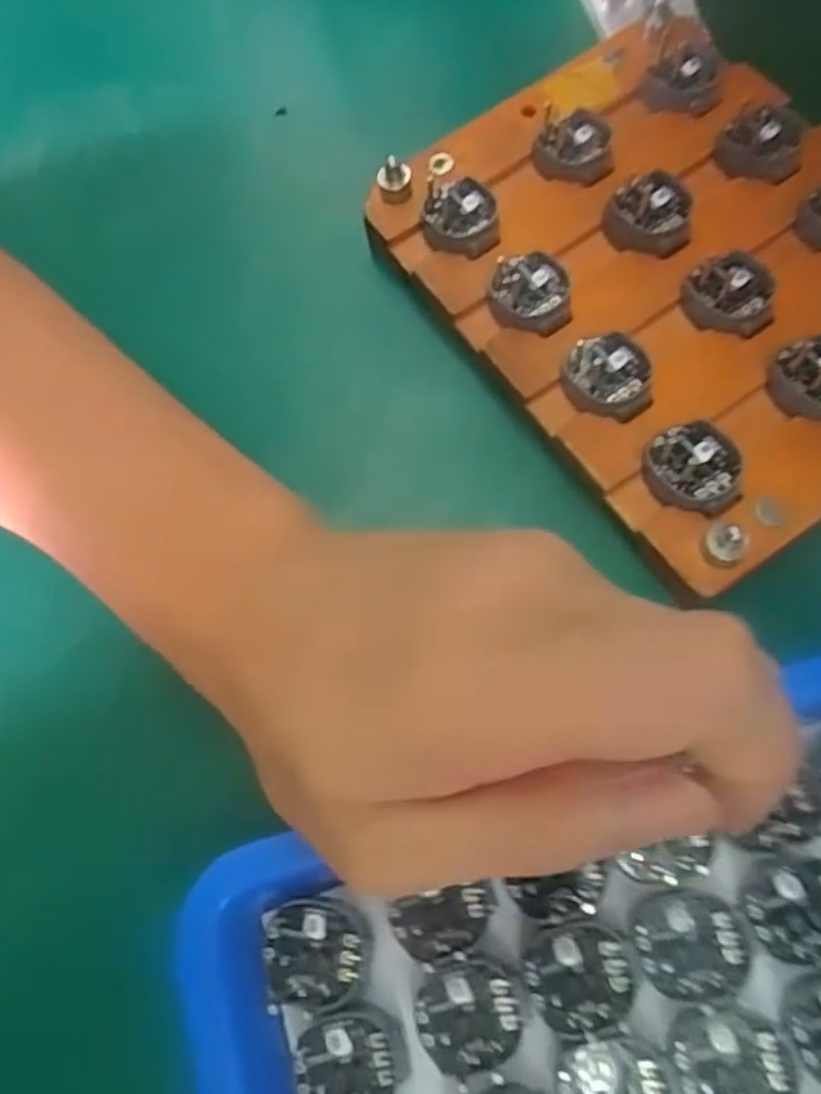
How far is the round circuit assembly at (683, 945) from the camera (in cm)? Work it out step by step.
Endpoints: (633, 945), (750, 945)
True size ≈ 2.9 cm
Size in the image = 750 − 633 = 117 px
Focal length ≈ 760 px
Distance = focal length × true size ÷ size in the image = 760 × 2.9 ÷ 117 = 18.8 cm
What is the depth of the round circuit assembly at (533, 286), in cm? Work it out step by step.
Endpoints: (488, 287), (569, 287)
True size ≈ 2.7 cm
Size in the image = 569 − 488 = 81 px
Distance = focal length × true size ÷ size in the image = 760 × 2.7 ÷ 81 = 25.3 cm
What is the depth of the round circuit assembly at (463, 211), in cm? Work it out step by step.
Endpoints: (423, 207), (496, 207)
True size ≈ 2.6 cm
Size in the image = 496 − 423 = 73 px
Distance = focal length × true size ÷ size in the image = 760 × 2.6 ÷ 73 = 27.1 cm
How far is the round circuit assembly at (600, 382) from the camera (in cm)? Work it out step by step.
Endpoints: (559, 378), (652, 378)
True size ≈ 2.9 cm
Size in the image = 652 − 559 = 93 px
Distance = focal length × true size ÷ size in the image = 760 × 2.9 ÷ 93 = 23.7 cm
